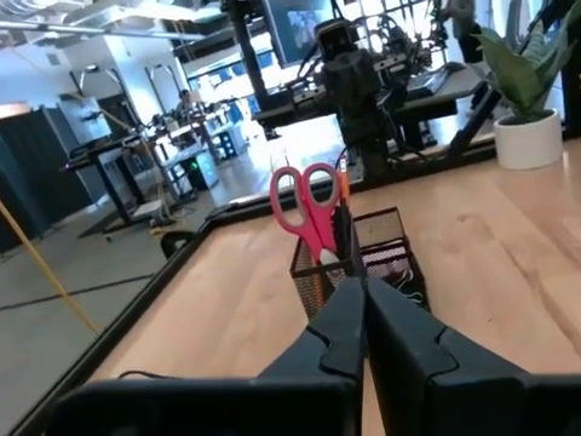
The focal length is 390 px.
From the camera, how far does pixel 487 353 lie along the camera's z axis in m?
0.061

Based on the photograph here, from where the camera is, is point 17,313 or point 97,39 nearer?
point 17,313

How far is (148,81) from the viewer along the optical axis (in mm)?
5120

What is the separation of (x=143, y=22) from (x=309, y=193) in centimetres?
548.7

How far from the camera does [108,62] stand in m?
5.109

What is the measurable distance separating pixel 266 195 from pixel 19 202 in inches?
202.27

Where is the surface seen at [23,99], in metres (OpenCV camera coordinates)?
(-3.156, -1.403, 4.910)

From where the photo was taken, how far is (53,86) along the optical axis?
5.065 metres

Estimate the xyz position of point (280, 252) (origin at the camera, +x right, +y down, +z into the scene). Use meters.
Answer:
(-0.014, 0.053, 0.610)

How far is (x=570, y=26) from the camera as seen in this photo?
523mm

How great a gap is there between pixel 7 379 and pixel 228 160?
3.538 metres

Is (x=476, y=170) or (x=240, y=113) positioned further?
(x=240, y=113)

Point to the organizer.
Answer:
[374,256]

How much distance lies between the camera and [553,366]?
0.263 metres

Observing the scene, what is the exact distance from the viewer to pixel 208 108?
15.621 feet

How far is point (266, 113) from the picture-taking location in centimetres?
136.7

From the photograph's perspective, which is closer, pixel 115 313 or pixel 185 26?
pixel 115 313

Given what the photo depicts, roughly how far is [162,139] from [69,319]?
7.960 feet
